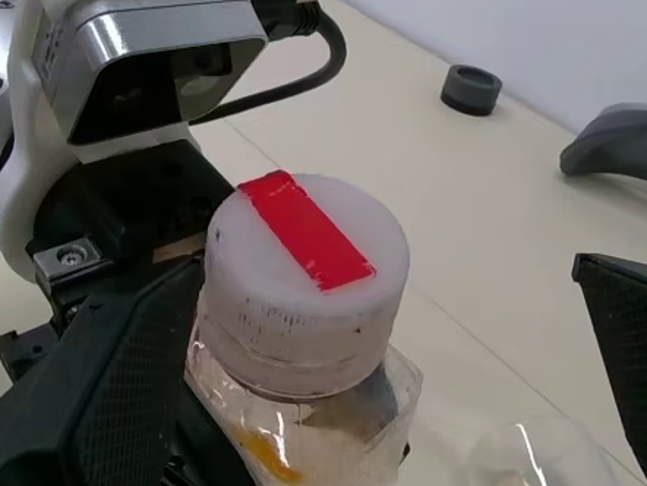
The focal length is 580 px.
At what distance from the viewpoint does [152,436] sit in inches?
3.11

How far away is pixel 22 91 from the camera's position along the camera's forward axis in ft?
0.40

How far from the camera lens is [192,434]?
12.0 cm

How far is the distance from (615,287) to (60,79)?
10.4 centimetres

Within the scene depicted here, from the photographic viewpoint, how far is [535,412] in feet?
1.03

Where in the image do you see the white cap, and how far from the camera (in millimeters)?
(308, 277), 108 millimeters

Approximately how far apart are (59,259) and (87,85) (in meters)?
0.05

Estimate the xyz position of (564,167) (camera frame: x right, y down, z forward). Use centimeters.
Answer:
(21.8, -6.8, 51.9)

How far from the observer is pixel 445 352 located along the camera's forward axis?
0.33 metres

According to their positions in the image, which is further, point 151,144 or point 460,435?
point 460,435

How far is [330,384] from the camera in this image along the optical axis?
0.392 feet

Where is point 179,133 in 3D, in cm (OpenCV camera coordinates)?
(-3.8, -2.9, 15.2)

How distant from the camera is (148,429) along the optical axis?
77mm

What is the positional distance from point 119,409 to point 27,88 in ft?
0.27

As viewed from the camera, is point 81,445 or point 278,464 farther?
point 278,464

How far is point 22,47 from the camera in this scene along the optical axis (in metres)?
0.11

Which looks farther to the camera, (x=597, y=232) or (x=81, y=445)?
(x=597, y=232)

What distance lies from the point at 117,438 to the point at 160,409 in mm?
14
